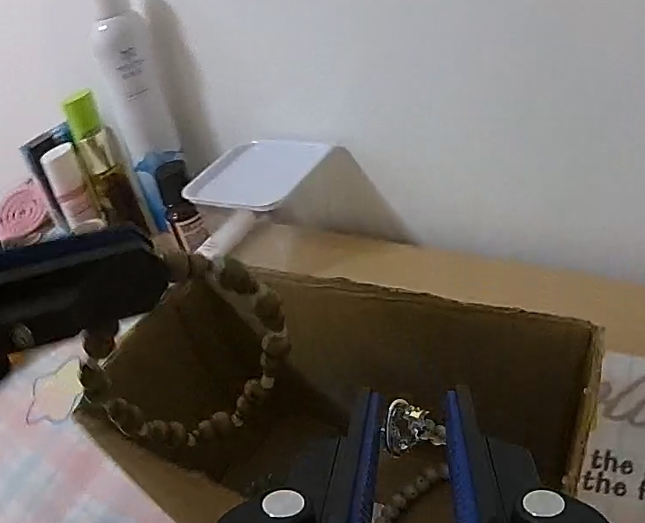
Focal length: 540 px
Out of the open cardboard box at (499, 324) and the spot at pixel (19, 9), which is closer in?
the open cardboard box at (499, 324)

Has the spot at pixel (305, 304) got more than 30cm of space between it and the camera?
no

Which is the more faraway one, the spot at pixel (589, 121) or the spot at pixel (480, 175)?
the spot at pixel (480, 175)

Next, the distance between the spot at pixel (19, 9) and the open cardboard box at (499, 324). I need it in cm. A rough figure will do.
63cm

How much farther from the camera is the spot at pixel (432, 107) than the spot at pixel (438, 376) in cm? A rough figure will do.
14cm

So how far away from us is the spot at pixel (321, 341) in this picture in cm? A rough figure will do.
23cm

